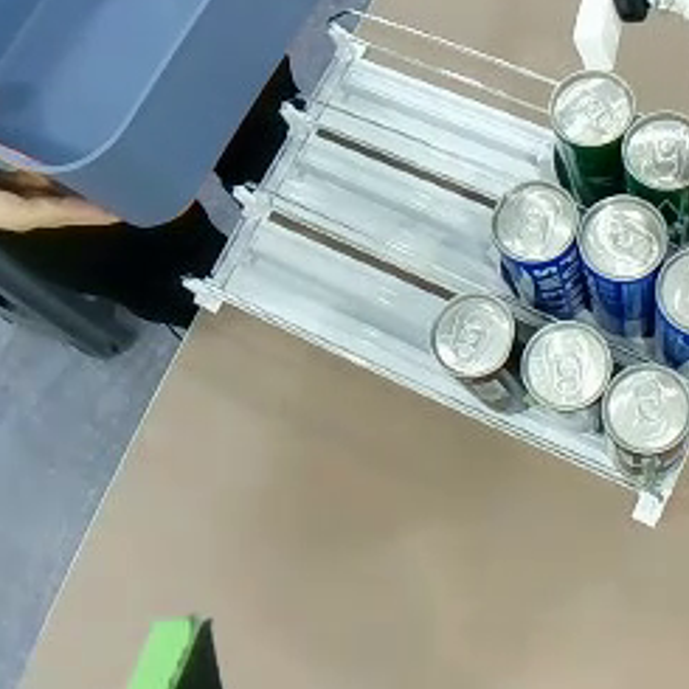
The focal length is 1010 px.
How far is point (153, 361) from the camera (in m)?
1.717
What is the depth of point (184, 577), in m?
0.704
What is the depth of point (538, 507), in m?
0.681
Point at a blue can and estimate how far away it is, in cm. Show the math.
Position in the image: (538, 215)
Opposite edges: (498, 256), (576, 248)
Apparent span = √((576 − 498)² + (256 − 248)²) = 78 px
Real span ≈ 4.5 cm
Distance = focal length × real span / apparent span = 1010 × 4.5 / 78 = 58.3 cm
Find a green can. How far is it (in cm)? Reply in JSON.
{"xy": [665, 144], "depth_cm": 58.5}
